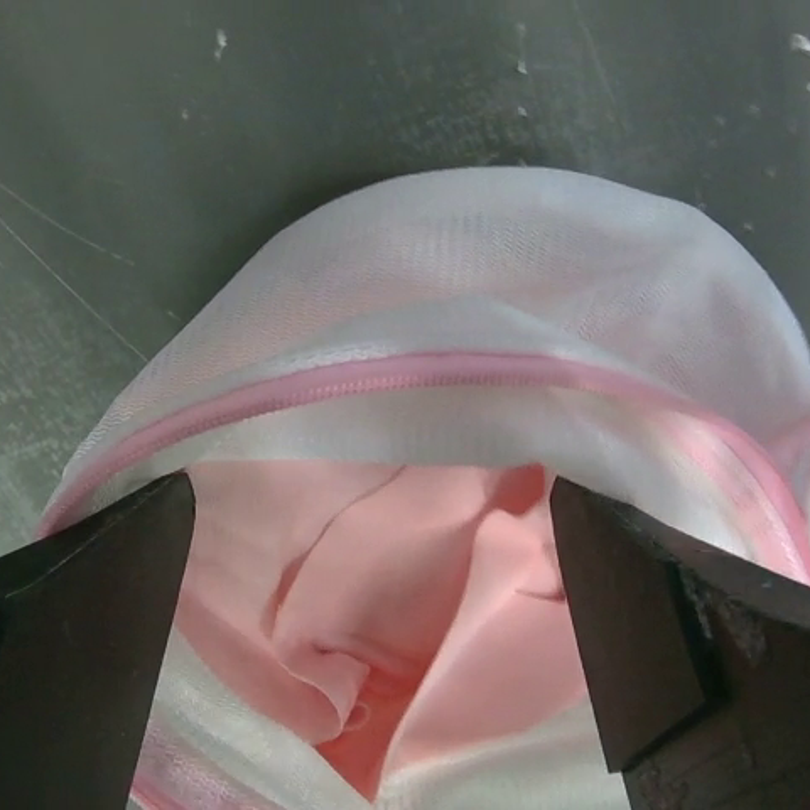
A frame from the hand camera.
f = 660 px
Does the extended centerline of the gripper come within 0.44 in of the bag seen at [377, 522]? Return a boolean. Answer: false
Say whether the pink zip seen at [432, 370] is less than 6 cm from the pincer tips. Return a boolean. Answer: true
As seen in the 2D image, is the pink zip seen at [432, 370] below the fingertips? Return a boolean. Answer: false
